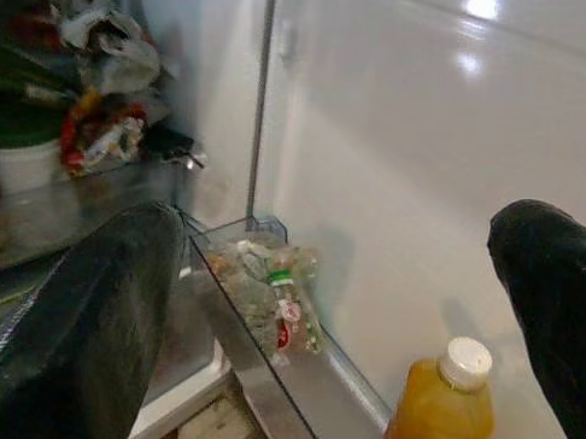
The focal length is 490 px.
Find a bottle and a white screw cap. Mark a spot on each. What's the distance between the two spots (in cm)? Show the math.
Bottle: at (440, 426), depth ≈ 32.2 cm
White screw cap: at (467, 361), depth ≈ 31.5 cm
Offset in the image plane ≈ 4.8 cm
Depth offset = 32.2 − 31.5 = 0.7 cm
Straight-line distance = √(offset in the image plane² + depth offset²) = √(4.8² + 0.7²) = 4.9 cm
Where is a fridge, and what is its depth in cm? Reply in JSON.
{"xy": [394, 74], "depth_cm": 39.2}
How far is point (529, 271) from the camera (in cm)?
8.6
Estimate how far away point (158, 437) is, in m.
0.812
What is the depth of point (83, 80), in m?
0.632
